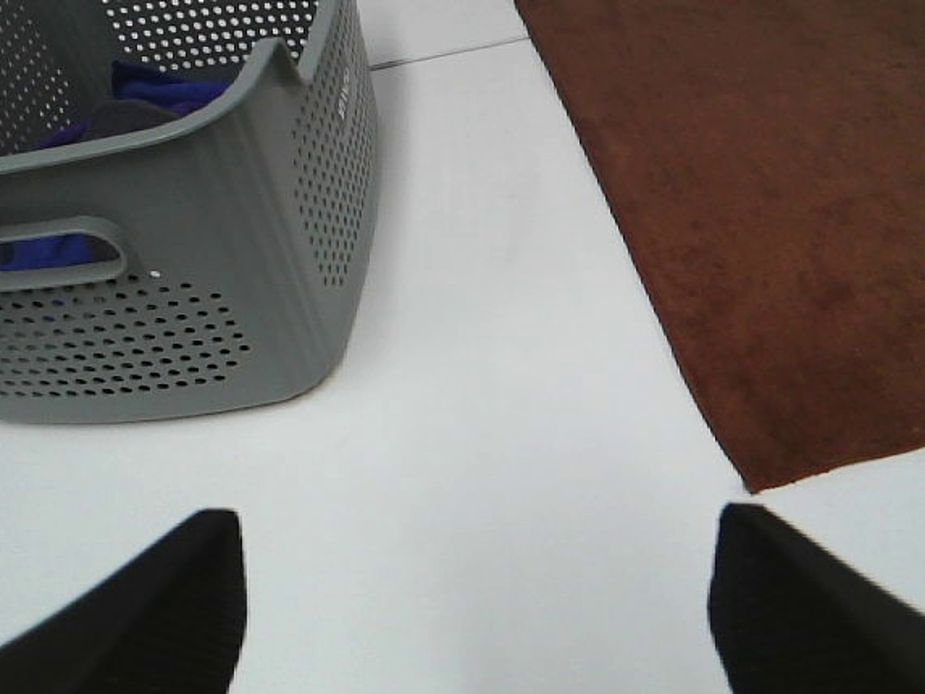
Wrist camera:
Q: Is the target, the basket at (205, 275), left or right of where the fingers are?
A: left
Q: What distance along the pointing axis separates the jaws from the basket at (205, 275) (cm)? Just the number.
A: 26.6
